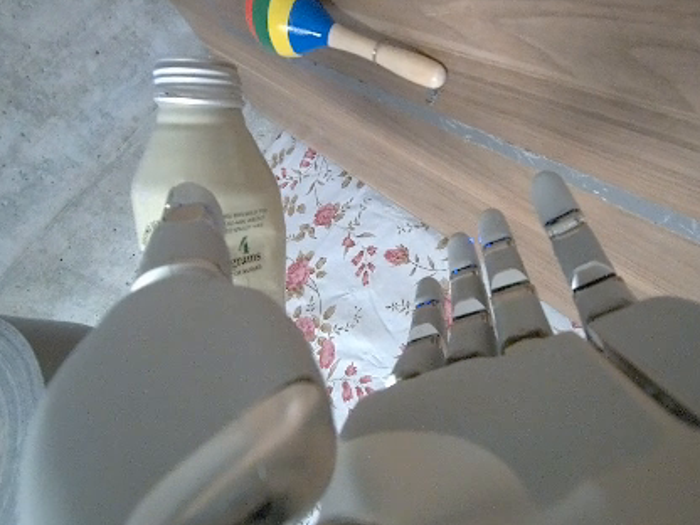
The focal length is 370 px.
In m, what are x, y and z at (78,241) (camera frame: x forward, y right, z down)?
(0.806, -0.551, -0.040)

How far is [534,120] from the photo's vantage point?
241 millimetres

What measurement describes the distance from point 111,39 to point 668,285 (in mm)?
867

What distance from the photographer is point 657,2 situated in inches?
5.55

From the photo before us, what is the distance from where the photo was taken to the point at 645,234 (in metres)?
0.243

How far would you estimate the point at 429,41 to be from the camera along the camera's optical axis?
0.847ft

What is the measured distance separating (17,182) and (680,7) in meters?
0.907

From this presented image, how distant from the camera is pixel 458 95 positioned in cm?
27.9

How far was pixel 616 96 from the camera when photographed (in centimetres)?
18.3

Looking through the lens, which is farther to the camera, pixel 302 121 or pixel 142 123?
pixel 142 123

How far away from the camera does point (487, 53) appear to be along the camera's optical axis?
8.94 inches

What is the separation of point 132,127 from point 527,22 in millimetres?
791

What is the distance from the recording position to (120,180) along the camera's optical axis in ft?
2.631

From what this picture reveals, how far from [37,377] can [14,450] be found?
3.1 cm

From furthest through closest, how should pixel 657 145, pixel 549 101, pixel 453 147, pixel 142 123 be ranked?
pixel 142 123
pixel 453 147
pixel 549 101
pixel 657 145

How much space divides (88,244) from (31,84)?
0.288m

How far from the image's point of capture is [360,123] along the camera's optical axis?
1.551 ft

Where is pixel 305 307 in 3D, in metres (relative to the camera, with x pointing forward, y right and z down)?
(0.663, -0.076, 0.072)

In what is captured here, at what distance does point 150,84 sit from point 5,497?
74.6cm

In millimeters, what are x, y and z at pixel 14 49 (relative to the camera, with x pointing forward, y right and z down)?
(623, -521, -305)

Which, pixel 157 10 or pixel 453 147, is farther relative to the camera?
pixel 157 10

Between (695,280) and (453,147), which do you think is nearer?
(695,280)

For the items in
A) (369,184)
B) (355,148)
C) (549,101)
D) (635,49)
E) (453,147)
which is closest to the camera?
(635,49)
